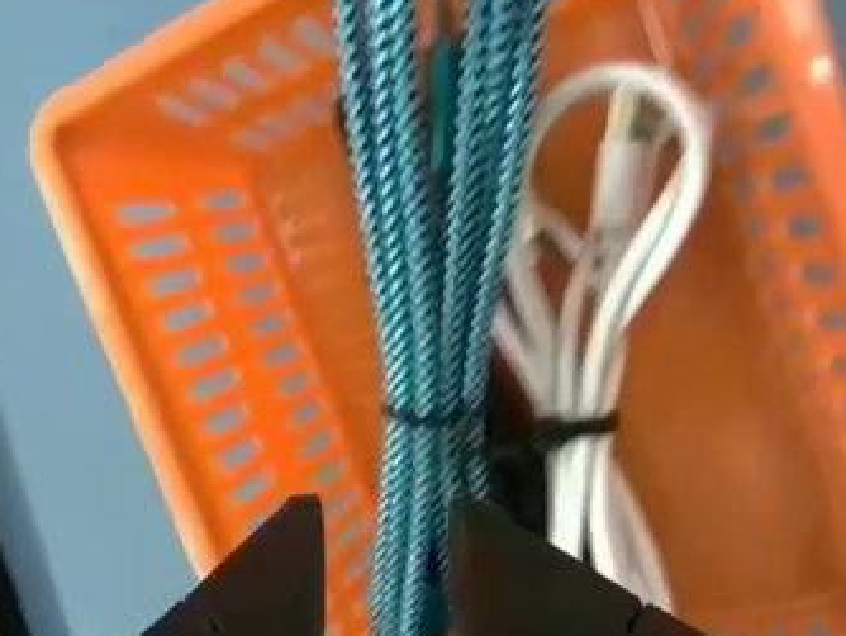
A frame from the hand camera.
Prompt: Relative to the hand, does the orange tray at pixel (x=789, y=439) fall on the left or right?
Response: right

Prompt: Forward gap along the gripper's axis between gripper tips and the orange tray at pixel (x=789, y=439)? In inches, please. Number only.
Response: 1.8

